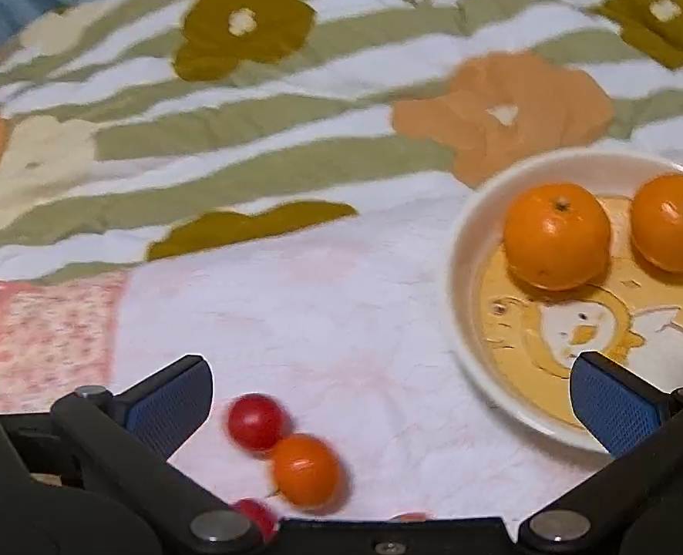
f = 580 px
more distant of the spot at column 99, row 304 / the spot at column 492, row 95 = The spot at column 492, row 95.
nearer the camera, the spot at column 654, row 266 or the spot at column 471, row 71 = The spot at column 654, row 266.
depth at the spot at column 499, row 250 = 0.329 m.
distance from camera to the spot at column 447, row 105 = 0.706 m.
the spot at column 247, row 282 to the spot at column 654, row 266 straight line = 0.251 m.
